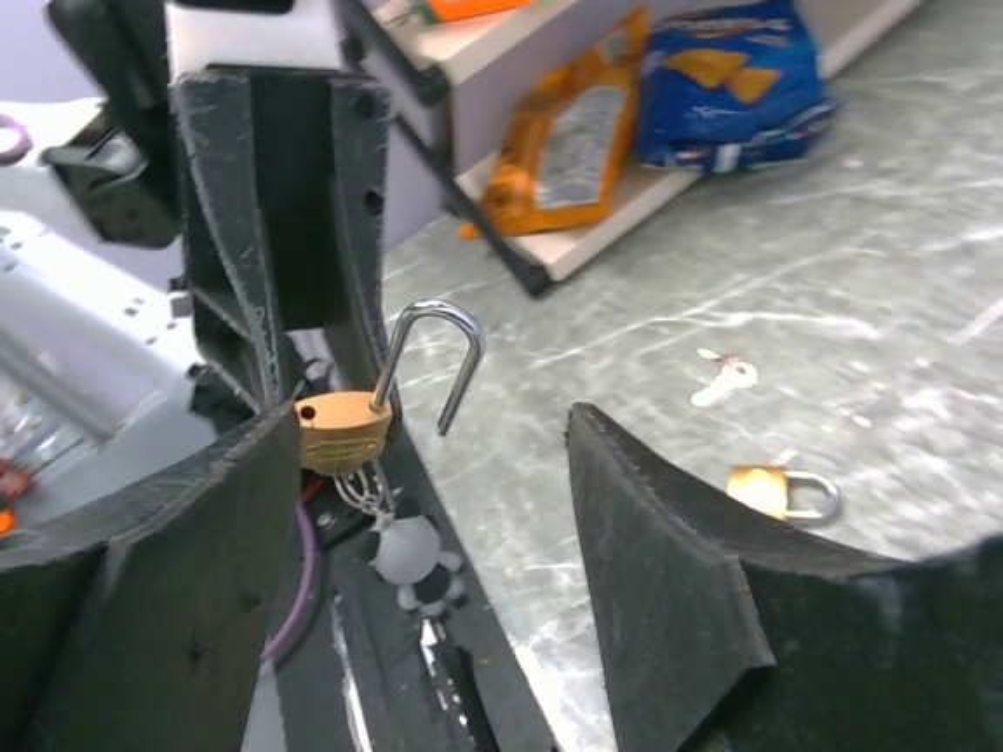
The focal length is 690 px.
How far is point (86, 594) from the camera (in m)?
0.062
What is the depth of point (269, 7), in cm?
23.4
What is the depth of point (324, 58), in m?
0.246
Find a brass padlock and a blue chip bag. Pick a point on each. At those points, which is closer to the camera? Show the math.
Brass padlock: pixel (343, 425), depth ~ 20.4 cm
Blue chip bag: pixel (733, 98), depth ~ 57.8 cm
Depths: 20.4 < 57.8
Closer to the camera: brass padlock
